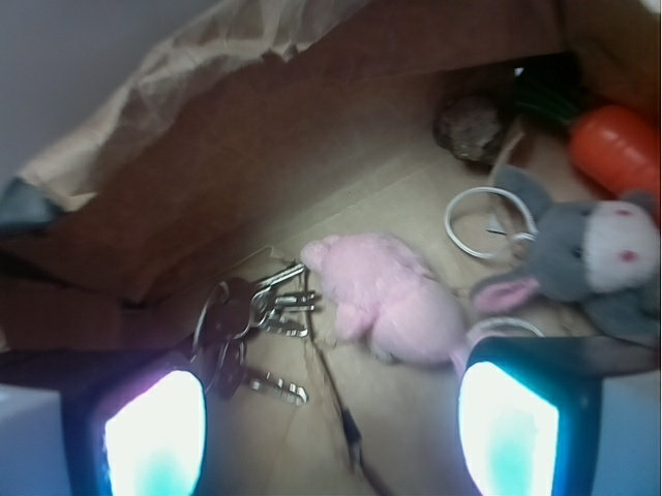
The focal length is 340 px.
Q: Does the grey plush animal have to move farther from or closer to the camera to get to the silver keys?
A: farther
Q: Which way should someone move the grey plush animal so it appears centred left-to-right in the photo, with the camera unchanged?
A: left
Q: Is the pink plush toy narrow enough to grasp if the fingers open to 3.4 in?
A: yep
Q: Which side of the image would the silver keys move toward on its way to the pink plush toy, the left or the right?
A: right
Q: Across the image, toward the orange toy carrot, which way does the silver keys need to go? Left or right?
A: right
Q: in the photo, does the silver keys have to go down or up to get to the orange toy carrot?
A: up
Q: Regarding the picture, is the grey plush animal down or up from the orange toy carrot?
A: down
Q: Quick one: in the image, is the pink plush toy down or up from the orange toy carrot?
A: down
